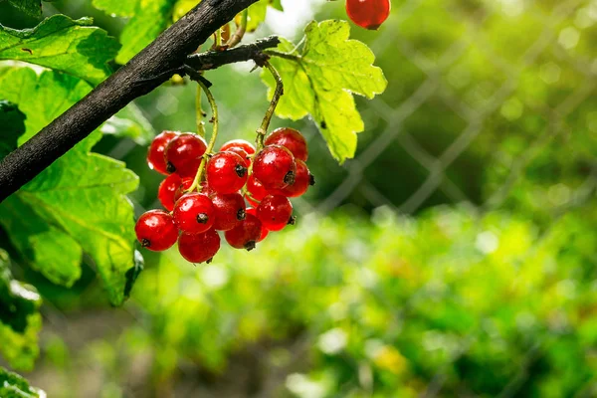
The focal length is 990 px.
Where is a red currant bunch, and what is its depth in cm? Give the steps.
Position in the image: (223, 192)
Endpoints: (137, 222), (304, 164)
Size in the image = √((304 - 137)² + (222 - 164)²) = 177 px
True size ≈ 4.1 cm
Distance = focal length × true size / size in the image = 990 × 4.1 / 177 = 22.9 cm
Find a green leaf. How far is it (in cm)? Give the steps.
Position in the image: (327, 83)
Endpoints: (314, 22), (343, 160)
Size in the image = √((343 - 314)² + (160 - 22)²) = 141 px
True size ≈ 3.5 cm
Distance = focal length × true size / size in the image = 990 × 3.5 / 141 = 24.6 cm
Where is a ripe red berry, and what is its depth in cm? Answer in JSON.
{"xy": [275, 167], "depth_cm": 22.0}
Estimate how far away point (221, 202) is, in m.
0.227
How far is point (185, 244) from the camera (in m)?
0.229
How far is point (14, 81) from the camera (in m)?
0.261
